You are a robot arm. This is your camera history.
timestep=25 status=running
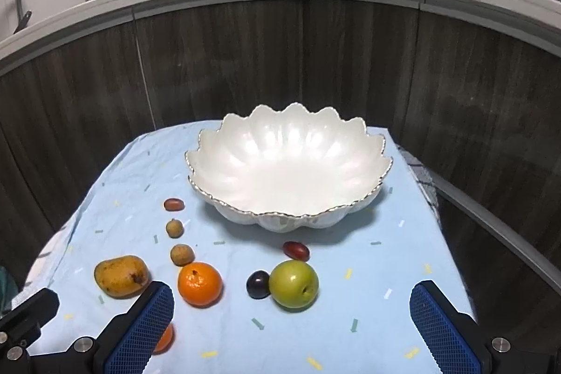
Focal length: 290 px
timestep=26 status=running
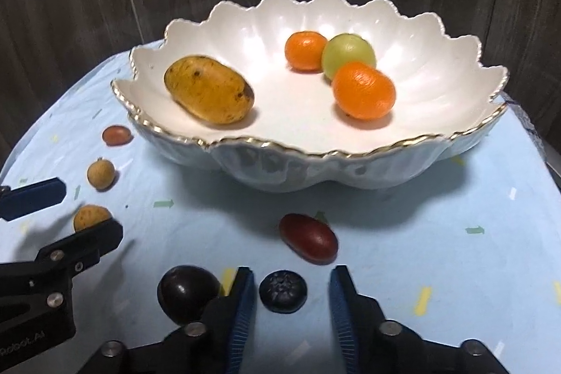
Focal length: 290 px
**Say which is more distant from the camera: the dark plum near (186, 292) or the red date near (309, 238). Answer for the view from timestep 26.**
The red date.

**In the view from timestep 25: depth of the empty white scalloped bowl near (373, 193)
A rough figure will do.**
31 centimetres.

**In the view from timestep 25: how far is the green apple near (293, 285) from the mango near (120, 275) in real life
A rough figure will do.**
19 centimetres.

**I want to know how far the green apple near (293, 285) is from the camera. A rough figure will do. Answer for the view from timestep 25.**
26 centimetres.

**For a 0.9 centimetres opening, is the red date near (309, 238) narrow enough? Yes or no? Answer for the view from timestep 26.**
No.

